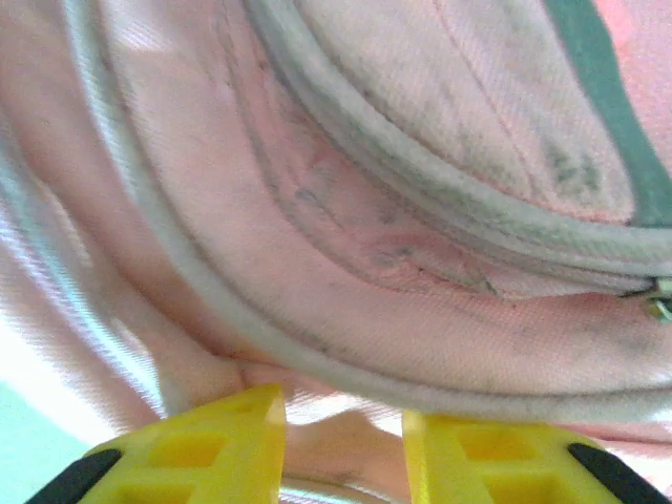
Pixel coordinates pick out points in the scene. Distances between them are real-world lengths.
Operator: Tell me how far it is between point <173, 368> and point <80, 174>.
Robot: Around 1.7 in
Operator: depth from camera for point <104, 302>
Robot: Around 3.2 in
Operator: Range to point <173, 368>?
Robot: Around 3.2 in
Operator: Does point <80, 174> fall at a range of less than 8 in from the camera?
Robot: Yes
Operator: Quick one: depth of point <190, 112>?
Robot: Around 3.1 in
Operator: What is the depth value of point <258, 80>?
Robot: Around 3.2 in
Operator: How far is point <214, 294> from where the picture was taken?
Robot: Around 3.1 in
